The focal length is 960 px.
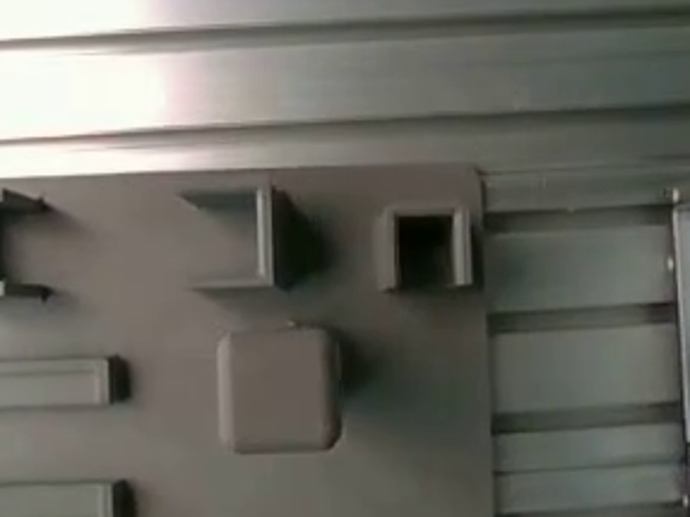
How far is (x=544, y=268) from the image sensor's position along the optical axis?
1.234ft

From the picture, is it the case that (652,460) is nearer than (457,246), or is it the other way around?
(457,246)

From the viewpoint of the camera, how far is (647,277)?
1.229 ft

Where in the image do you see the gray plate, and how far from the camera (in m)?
[395,467], 0.367 m

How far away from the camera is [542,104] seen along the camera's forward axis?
38.0 centimetres

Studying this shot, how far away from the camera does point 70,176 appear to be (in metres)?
0.38

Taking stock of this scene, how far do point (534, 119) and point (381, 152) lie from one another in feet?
0.21

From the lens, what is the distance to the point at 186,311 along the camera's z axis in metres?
0.37

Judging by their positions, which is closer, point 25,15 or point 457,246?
point 457,246

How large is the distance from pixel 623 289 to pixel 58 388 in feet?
0.73

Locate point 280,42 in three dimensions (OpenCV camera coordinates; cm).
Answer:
(-2.5, -8.6, 38.4)

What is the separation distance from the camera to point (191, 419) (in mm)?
369

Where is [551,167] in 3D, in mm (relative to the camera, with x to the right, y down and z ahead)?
(83, -36, 378)

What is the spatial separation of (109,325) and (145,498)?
68mm

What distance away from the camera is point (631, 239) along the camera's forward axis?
1.233ft

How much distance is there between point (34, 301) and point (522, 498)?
0.673 feet

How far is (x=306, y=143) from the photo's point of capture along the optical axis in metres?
0.38

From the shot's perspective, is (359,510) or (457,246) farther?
(359,510)
